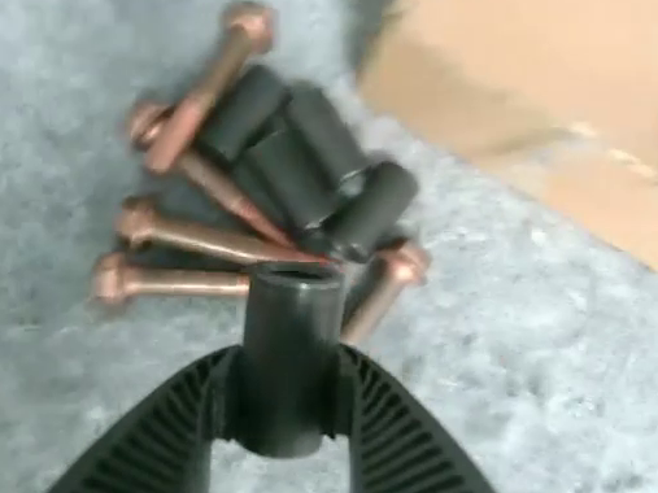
**Tell me how far into the scene the surface at (351, 59) sits, measured from the camera. In cm, please. Answer in JSON.**
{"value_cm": 22.5}

**Guess how far the surface at (66, 170) is from the lens. In cm, please. Answer in JSON.**
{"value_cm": 19.5}

**The surface at (39, 470) — depth, in cm? Answer in JSON.**
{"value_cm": 17.5}

**Along the viewing direction, how far away is the surface at (436, 230), in cm? Answer in JSON.**
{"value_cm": 21.6}

